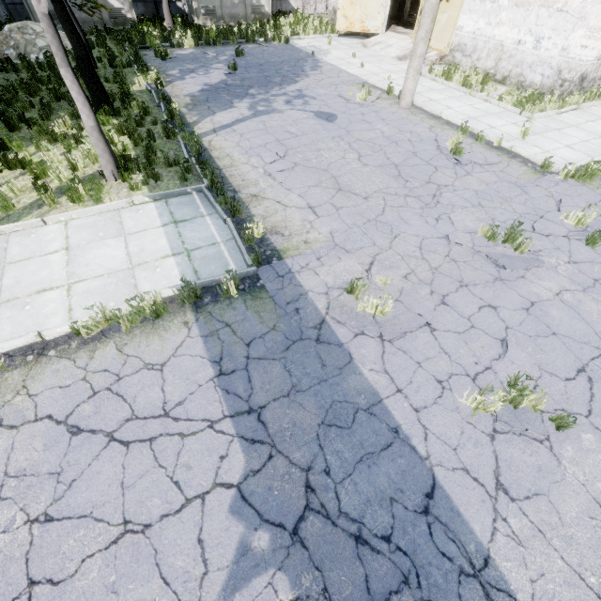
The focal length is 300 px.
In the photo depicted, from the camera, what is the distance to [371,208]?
273 inches

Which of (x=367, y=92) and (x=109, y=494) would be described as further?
(x=367, y=92)

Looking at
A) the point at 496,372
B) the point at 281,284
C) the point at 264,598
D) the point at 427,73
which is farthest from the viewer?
the point at 427,73

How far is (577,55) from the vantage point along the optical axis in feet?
37.2

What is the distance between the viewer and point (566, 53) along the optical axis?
11.6 m

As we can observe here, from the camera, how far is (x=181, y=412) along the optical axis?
12.5 ft

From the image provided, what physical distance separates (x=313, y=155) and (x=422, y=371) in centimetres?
681

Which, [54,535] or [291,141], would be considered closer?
[54,535]

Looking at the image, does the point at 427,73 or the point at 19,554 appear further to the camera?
the point at 427,73

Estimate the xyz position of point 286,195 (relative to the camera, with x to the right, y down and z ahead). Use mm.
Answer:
(-323, -2487, 7137)

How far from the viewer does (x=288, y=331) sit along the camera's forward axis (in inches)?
183

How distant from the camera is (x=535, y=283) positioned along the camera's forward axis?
5523 mm

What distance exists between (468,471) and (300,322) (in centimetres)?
284

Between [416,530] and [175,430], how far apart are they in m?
2.90

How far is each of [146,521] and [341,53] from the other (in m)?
21.2

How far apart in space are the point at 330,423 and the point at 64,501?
2.98m

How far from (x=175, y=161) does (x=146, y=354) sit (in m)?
5.69

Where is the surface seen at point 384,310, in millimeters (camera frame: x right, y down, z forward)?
(1342, 157, 4797)

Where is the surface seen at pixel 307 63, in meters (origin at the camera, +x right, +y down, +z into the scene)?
(0.35, -11.90, 15.08)

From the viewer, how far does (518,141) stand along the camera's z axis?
31.8 ft

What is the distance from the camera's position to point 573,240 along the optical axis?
6.39m

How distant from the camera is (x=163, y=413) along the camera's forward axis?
379 centimetres

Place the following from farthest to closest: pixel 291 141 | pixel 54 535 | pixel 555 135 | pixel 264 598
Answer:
1. pixel 555 135
2. pixel 291 141
3. pixel 54 535
4. pixel 264 598
